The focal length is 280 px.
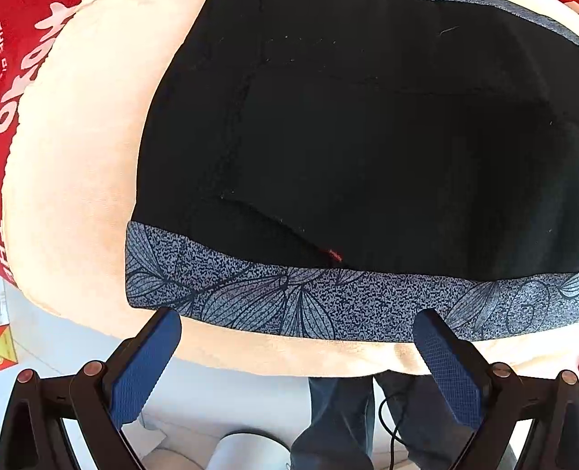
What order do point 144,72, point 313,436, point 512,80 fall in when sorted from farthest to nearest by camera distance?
point 313,436, point 144,72, point 512,80

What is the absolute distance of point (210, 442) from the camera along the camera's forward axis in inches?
24.36

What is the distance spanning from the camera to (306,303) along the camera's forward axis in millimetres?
161

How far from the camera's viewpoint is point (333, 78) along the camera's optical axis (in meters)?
0.18

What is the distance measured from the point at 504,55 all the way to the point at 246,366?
36.6 centimetres

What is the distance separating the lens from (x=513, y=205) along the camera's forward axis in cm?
14.6

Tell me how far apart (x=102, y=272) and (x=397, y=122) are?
10.85 inches

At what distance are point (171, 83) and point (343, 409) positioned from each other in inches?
19.37

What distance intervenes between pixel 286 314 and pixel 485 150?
0.17 meters

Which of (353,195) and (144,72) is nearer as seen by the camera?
(353,195)

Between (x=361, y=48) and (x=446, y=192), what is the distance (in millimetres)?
130

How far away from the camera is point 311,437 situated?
335mm

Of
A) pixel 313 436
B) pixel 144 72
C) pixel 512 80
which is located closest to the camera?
pixel 512 80

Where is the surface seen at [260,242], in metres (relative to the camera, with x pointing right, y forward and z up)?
(-0.017, 0.167, -0.004)

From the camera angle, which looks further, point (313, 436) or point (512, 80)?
point (313, 436)

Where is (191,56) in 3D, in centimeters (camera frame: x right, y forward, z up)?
(-8.0, 18.2, 14.3)

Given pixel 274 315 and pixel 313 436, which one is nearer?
pixel 274 315

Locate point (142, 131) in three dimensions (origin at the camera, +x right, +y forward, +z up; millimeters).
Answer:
(-132, 212, 92)

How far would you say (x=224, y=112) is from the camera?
174mm

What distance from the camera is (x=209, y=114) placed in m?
0.17

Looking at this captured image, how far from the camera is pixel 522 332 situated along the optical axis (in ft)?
0.50

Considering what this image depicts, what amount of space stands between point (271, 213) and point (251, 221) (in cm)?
1.3

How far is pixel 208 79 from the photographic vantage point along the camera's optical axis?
0.18m
